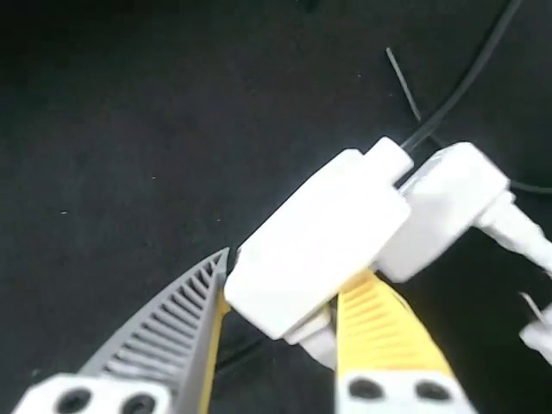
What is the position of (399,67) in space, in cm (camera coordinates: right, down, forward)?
(5.2, -5.3, 15.5)

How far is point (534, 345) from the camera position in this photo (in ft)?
0.431

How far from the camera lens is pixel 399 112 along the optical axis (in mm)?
153

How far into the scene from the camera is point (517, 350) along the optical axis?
0.451 feet

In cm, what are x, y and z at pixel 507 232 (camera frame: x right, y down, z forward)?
(7.6, 1.0, 12.5)

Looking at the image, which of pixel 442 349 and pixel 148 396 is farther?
pixel 442 349

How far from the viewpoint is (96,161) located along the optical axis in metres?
0.168

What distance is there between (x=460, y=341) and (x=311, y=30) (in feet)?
0.433

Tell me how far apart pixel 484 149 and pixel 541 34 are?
0.168ft

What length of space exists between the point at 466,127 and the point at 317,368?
0.348ft

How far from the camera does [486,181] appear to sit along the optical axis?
0.119 meters

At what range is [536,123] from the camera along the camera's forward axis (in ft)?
0.479

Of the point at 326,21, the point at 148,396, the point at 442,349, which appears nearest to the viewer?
the point at 148,396

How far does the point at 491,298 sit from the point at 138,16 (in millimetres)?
182

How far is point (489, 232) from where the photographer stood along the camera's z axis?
0.128m

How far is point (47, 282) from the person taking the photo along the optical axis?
0.165 m

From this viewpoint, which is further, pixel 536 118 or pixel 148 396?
pixel 536 118

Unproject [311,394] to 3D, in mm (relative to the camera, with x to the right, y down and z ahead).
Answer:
(17, 71, 145)

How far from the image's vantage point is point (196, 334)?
0.298 ft

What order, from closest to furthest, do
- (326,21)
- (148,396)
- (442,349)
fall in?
1. (148,396)
2. (442,349)
3. (326,21)

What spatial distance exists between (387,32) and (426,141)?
1.85 inches

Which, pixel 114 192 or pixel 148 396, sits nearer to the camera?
pixel 148 396

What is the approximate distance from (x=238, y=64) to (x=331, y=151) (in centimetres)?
5.4
